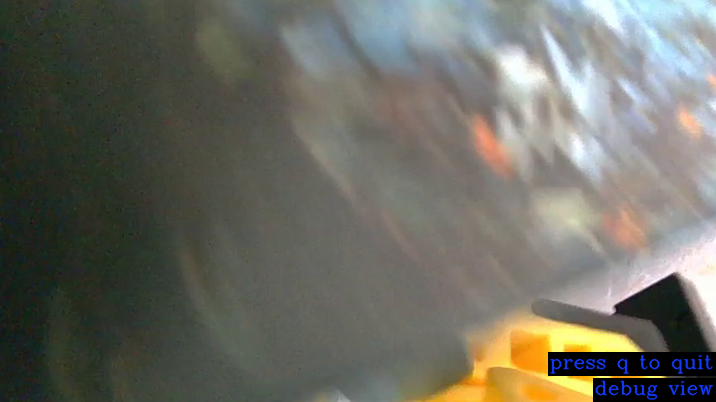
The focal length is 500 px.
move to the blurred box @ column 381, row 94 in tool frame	left 1 cm, up 4 cm and forward 7 cm
